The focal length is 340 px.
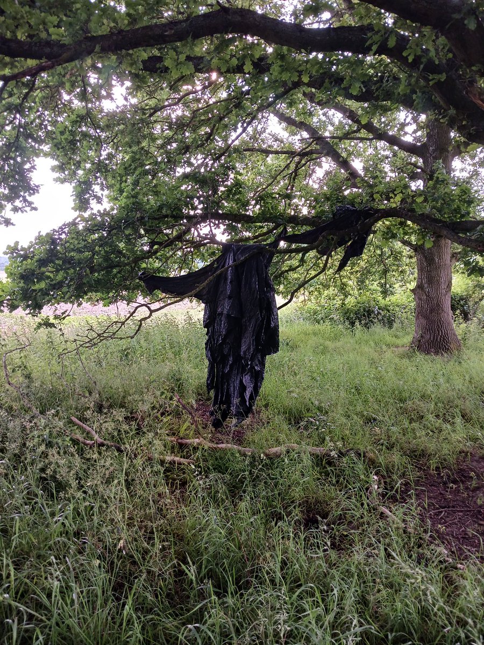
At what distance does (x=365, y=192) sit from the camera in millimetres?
3801

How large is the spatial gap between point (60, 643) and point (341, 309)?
29.7ft

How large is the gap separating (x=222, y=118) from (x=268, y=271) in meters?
1.60

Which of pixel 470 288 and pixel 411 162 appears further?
pixel 470 288

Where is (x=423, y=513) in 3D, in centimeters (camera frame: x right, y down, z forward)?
(140, 147, 265)

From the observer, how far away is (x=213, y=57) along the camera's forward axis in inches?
99.3

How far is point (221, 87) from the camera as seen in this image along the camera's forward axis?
399 centimetres

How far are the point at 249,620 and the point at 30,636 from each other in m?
1.08

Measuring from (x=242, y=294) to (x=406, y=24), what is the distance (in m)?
2.26

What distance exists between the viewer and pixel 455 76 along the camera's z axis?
2.49 meters

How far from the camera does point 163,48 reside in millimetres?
2834

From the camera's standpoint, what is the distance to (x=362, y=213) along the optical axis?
390 cm

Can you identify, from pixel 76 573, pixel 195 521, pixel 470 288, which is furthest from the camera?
pixel 470 288

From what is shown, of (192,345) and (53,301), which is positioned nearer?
(53,301)

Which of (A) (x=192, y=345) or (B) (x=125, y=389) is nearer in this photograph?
(B) (x=125, y=389)

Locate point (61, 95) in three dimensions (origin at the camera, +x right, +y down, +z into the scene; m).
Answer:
(-1.91, -2.40, 3.62)

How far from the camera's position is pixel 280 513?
2.70m

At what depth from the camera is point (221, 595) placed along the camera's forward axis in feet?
6.66

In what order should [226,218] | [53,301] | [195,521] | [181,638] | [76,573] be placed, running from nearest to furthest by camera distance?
1. [181,638]
2. [76,573]
3. [195,521]
4. [53,301]
5. [226,218]

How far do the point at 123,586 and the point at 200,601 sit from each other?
0.52 m

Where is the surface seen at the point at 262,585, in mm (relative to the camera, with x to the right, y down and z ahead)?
(121, 1574, 2051)

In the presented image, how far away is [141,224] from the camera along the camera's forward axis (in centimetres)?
331

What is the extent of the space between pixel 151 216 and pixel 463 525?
3659 mm
